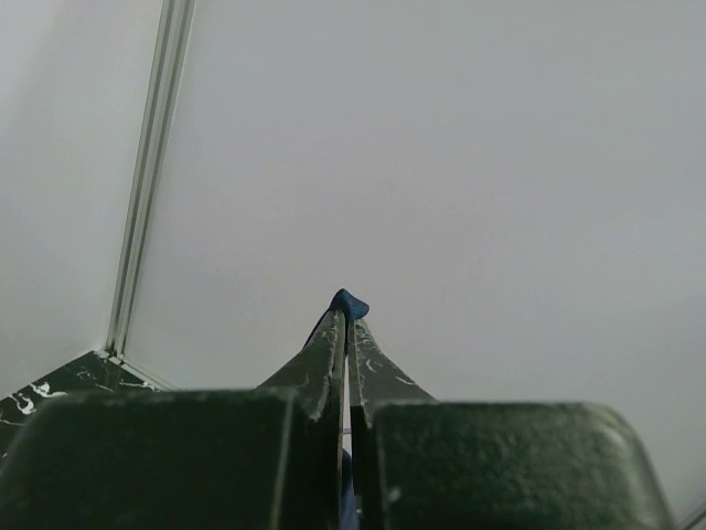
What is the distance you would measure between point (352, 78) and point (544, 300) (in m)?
0.420

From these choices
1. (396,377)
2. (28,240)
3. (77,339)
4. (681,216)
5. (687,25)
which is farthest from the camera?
(77,339)

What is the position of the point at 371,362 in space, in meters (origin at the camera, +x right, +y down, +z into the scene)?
(0.004, 0.022, 0.100)

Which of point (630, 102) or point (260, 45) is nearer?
point (630, 102)

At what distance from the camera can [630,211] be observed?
0.553 m

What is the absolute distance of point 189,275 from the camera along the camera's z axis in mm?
789

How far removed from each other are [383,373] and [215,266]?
720 mm

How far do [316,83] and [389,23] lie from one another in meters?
0.129

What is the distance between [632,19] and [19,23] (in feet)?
2.285

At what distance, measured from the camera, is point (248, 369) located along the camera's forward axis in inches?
32.11

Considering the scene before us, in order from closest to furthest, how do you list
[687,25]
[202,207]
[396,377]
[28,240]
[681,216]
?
[396,377] < [687,25] < [681,216] < [28,240] < [202,207]

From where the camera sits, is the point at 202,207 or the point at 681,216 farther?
the point at 202,207

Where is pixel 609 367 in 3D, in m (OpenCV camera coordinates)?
(0.372, 0.143, 0.622)

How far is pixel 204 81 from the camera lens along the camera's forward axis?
0.668 meters

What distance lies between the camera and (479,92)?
0.564 meters

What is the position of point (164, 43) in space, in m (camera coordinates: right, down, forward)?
(-0.290, -0.344, 0.650)

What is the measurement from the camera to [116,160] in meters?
0.682

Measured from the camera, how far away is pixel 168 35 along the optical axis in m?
0.645

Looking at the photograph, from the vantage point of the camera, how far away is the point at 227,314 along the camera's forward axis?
2.596ft

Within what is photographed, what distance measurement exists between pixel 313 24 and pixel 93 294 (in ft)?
1.955

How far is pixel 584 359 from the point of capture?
63.0 centimetres

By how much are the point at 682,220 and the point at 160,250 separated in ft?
2.669

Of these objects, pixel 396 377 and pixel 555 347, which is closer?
pixel 396 377
